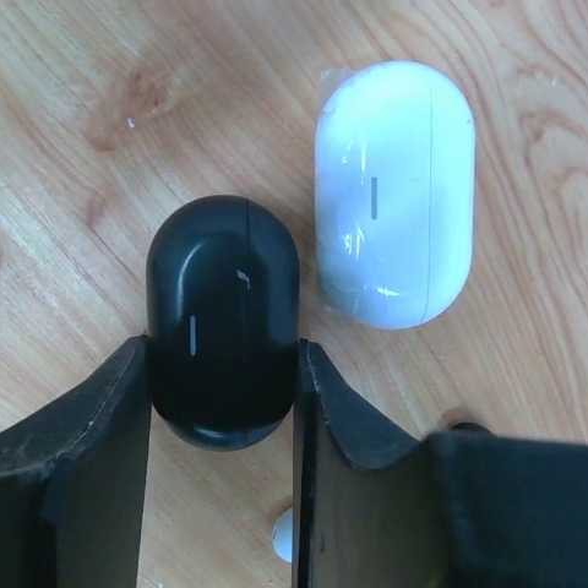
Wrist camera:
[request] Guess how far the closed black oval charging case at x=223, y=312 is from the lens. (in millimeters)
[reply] Looks like 124 mm.
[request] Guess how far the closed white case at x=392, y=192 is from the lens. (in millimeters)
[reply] Looks like 126 mm.
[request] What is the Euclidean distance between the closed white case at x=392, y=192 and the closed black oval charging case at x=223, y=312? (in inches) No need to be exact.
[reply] 2 in
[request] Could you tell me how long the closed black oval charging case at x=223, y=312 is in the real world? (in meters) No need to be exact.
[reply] I'd say 0.06 m.
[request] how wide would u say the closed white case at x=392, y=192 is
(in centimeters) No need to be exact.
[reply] Around 4 cm, I'd say.
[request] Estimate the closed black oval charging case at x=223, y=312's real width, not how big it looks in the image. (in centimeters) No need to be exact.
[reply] Around 4 cm, I'd say.
